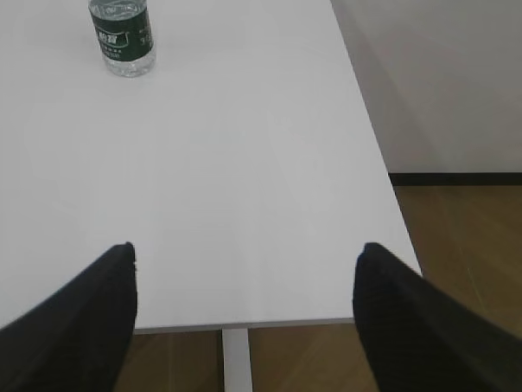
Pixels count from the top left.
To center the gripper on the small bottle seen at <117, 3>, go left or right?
left

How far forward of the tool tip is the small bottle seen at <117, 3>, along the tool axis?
34.8 centimeters

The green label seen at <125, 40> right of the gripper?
nope

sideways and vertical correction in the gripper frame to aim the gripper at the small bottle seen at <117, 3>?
left: 11.5 centimeters, up: 4.8 centimeters

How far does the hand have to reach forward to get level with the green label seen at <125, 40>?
36.0 centimeters

